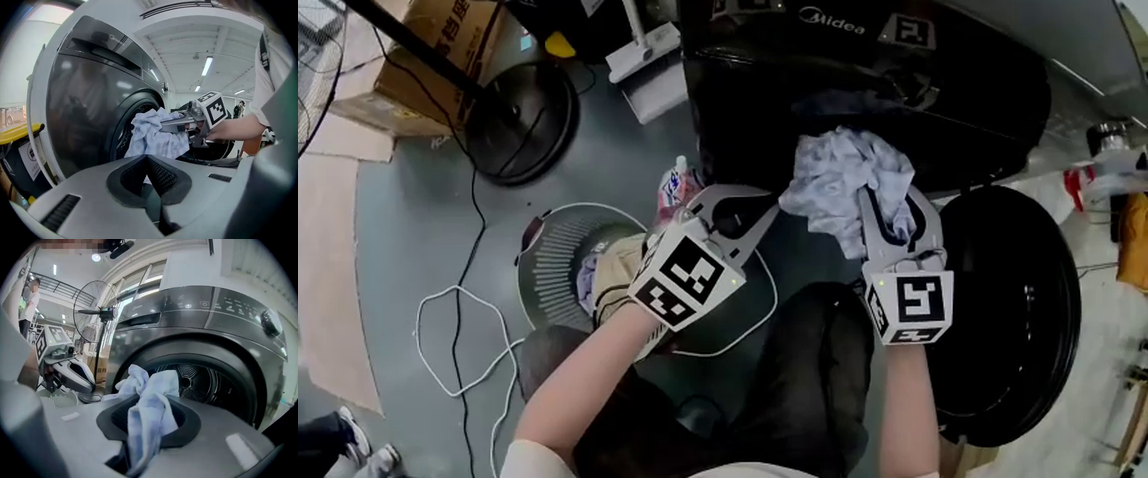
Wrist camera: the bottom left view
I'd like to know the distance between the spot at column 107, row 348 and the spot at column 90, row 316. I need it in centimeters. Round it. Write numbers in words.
three hundred thirty-two centimetres
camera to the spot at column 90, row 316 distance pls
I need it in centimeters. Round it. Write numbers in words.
two hundred eighty-one centimetres
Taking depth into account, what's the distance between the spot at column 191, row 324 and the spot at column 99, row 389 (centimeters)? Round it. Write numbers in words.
one hundred fifteen centimetres
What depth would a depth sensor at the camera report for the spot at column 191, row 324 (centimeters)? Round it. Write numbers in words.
eleven centimetres
